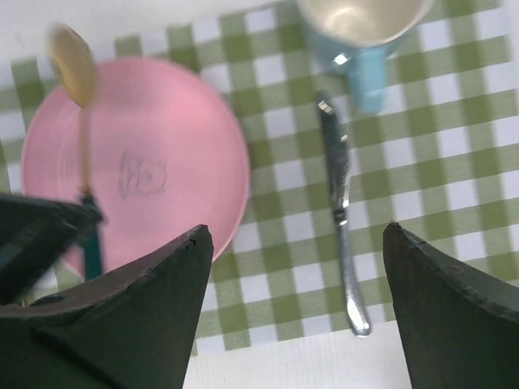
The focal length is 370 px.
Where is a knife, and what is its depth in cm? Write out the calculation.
Position in the image: (334, 136)
Edge pixels: (328, 98), (362, 336)
Size in the image = √((362 - 328)² + (336 - 98)²) = 240 px
Actual size ≈ 21.7 cm
Depth = focal length · actual size / size in the image = 370 · 21.7 / 240 = 33.5 cm
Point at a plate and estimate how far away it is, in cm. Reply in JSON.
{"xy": [169, 160], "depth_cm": 32.6}
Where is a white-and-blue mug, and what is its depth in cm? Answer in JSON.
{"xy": [362, 14], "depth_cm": 31.6}
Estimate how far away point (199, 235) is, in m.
0.13
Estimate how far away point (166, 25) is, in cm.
32.9
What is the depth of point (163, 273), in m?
0.10
